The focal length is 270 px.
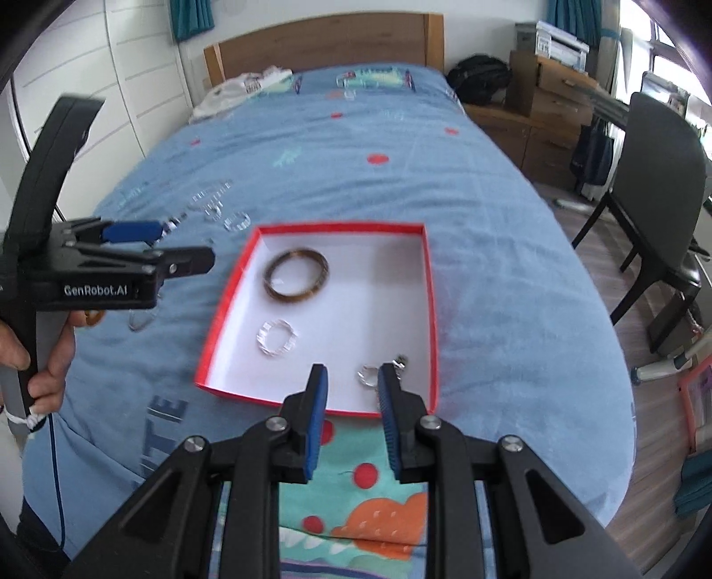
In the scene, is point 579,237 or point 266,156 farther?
point 579,237

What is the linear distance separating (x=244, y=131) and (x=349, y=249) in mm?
734

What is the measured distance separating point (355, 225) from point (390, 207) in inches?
3.98

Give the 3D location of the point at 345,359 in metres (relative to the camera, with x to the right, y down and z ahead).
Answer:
(-0.006, 0.056, 0.251)

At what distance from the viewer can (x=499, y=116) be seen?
1101mm

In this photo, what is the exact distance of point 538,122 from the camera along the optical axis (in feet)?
3.413

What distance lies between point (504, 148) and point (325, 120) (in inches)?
46.72

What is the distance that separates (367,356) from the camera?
250mm

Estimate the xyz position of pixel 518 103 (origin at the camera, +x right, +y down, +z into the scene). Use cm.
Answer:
(101.9, -120.0, 110.9)

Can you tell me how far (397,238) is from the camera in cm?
30.9

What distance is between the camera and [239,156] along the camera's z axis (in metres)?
0.581

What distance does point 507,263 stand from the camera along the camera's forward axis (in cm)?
29.1

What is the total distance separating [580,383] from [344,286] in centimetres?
28.0

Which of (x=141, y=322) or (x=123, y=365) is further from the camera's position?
(x=141, y=322)

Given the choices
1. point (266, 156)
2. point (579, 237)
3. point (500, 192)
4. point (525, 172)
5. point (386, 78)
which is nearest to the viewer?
point (500, 192)

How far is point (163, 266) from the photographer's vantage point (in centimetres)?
12.4

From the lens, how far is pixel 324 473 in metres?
0.186

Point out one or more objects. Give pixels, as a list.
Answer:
- small ring (367,375)
